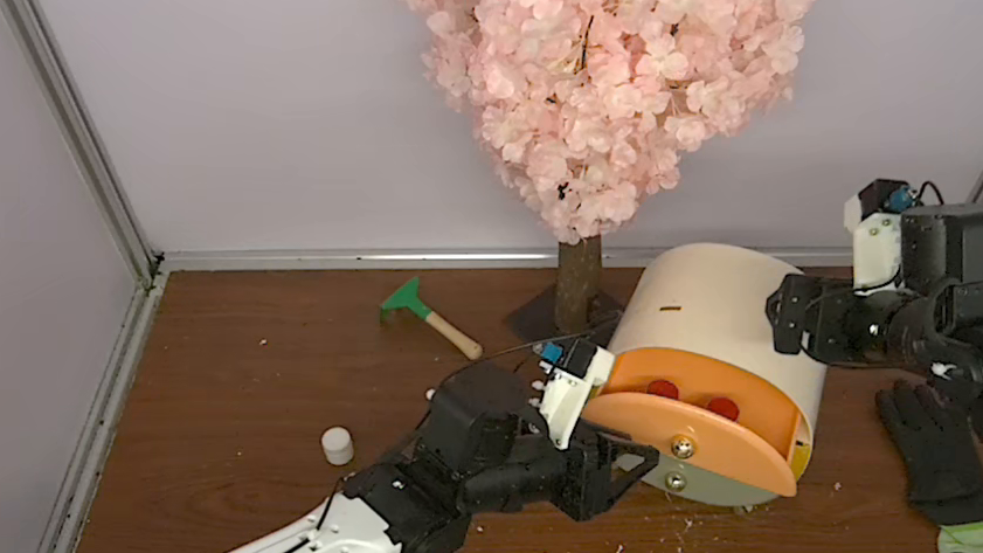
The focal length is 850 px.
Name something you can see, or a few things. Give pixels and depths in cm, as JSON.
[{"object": "pink cherry blossom tree", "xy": [604, 1], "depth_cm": 66.5}]
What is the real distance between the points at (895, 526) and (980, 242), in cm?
52.0
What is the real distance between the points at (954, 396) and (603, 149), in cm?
35.6
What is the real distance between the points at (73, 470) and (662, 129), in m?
0.842
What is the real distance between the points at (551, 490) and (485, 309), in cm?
48.8
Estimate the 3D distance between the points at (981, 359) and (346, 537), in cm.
41.4
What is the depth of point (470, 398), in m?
0.615
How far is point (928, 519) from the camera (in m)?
0.960
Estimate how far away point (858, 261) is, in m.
0.674
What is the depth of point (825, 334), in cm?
67.5
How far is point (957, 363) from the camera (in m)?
0.519
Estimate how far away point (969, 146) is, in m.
1.113
